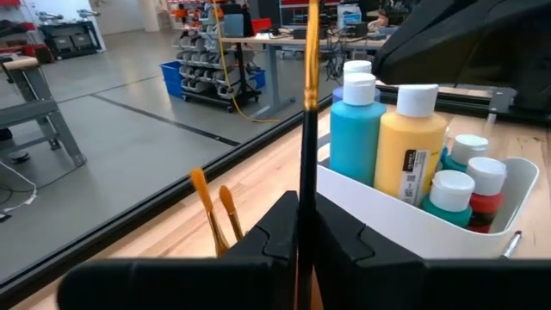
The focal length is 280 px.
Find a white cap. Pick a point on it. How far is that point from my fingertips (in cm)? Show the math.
Where the fingertips would meet: at (303, 206), depth ≈ 11.0 cm
White cap: at (486, 169), depth ≈ 21.7 cm
Forward = object depth - fingertip depth = 21.7 - 11.0 = 10.7 cm
Right of the fingertips ≈ 15.4 cm
Down from the fingertips ≈ -1.0 cm
Distance = √(forward² + right² + down²) = √(10.7² + 15.4² + (-1.0)²) = 18.8 cm
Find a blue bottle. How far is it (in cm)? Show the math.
Location: (356, 112)
Opposite edges: (346, 176), (365, 73)
Apparent size = √((365 - 346)² + (176 - 73)²) = 105 px
Actual size ≈ 9.4 cm
Distance = focal length · actual size / apparent size = 280 · 9.4 / 105 = 25.1 cm
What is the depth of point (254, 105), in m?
3.172
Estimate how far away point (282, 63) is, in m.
5.026
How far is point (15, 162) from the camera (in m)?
2.347
